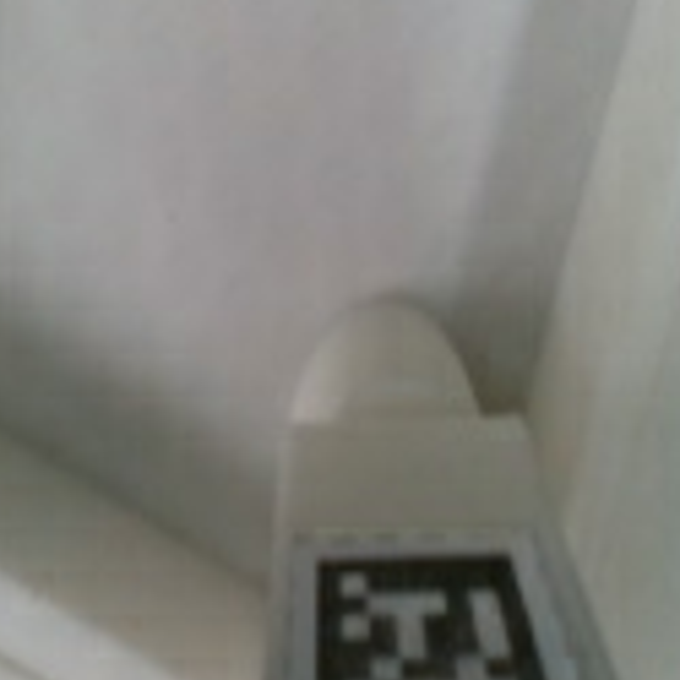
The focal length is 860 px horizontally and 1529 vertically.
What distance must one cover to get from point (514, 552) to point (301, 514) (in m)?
0.023

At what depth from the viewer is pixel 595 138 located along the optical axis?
135 mm

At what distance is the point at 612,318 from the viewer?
0.116 metres

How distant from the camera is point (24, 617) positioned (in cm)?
11.8

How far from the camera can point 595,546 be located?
118 millimetres

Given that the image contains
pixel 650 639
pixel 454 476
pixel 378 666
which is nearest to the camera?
pixel 378 666

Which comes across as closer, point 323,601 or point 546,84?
point 323,601

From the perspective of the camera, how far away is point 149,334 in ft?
0.452

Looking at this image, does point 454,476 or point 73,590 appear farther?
point 73,590

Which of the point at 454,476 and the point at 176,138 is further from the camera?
the point at 176,138

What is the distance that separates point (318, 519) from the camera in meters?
0.093

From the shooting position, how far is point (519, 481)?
0.323 ft

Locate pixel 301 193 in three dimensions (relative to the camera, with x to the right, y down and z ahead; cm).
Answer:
(-0.6, -1.3, 13.5)

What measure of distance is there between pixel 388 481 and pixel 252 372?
46 millimetres

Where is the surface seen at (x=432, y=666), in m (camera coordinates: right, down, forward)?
(0.008, 0.016, 0.076)

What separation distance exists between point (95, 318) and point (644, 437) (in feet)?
0.273

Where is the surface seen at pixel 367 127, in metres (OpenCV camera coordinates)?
(0.004, -0.019, 0.134)

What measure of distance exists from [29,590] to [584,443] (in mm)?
77

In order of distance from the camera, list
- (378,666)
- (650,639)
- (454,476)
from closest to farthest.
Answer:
1. (378,666)
2. (454,476)
3. (650,639)

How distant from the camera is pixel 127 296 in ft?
0.448

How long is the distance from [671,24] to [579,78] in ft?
0.055

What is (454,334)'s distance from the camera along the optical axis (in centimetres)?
13.9
